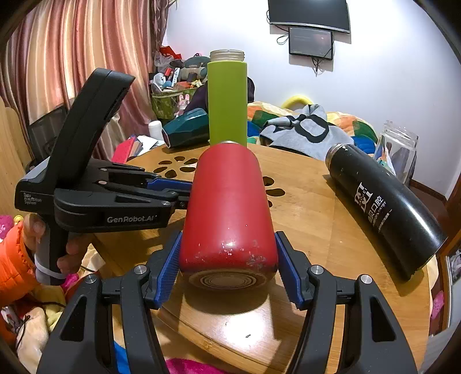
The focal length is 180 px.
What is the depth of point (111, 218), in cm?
9.1
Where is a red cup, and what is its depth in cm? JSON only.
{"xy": [228, 243], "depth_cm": 8.7}
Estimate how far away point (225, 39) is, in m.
1.375
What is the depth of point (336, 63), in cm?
104.0
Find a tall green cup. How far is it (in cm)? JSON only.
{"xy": [228, 96], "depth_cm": 23.6}
